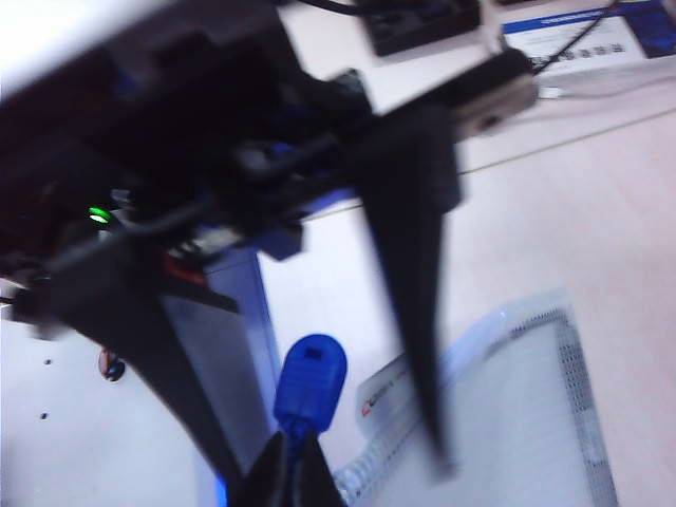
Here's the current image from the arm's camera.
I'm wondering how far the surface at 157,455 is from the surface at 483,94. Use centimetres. ~40.0 centimetres
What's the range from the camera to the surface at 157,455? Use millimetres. ~407 millimetres
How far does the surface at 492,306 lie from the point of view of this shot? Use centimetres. ~42.5 centimetres
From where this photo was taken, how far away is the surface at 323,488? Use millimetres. ~79 millimetres
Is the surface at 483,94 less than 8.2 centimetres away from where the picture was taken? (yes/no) no
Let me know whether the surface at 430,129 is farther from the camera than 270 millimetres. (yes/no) no
